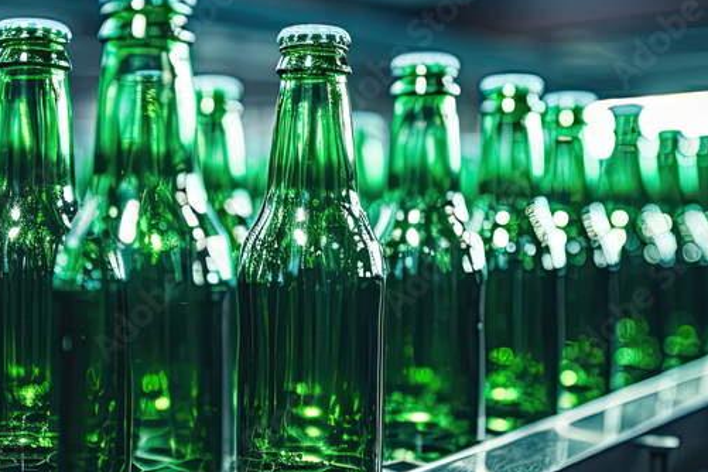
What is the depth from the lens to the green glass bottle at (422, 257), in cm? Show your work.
Edges: (422, 51), (438, 458)
Real size across the line of sight ≈ 34.8 cm
Apparent size = √((438 − 422)² + (458 − 51)²) = 407 px
Focal length ≈ 850 px
Distance from the camera = focal length × real size / apparent size = 850 × 34.8 / 407 = 72.7 cm
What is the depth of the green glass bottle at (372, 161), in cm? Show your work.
Edges: (367, 111), (376, 222)
Real size across the line of sight ≈ 17.9 cm
Apparent size = √((376 − 367)² + (222 − 111)²) = 111 px
Distance from the camera = focal length × real size / apparent size = 850 × 17.9 / 111 = 137.1 cm
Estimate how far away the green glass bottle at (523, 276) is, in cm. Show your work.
Edges: (504, 73), (532, 422)
Real size across the line of sight ≈ 35.7 cm
Apparent size = √((532 − 504)² + (422 − 73)²) = 350 px
Distance from the camera = focal length × real size / apparent size = 850 × 35.7 / 350 = 86.7 cm
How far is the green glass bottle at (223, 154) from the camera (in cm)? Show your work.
Edges: (218, 74), (233, 256)
Real size across the line of sight ≈ 18.7 cm
Apparent size = √((233 − 218)² + (256 − 74)²) = 183 px
Distance from the camera = focal length × real size / apparent size = 850 × 18.7 / 183 = 86.9 cm
